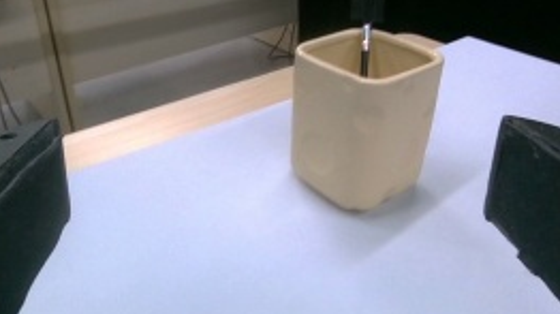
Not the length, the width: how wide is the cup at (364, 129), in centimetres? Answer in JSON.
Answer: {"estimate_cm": 9.6}
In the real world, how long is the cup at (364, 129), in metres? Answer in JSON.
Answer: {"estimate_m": 0.137}
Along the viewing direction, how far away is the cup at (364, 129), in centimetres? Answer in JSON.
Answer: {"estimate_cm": 29.5}
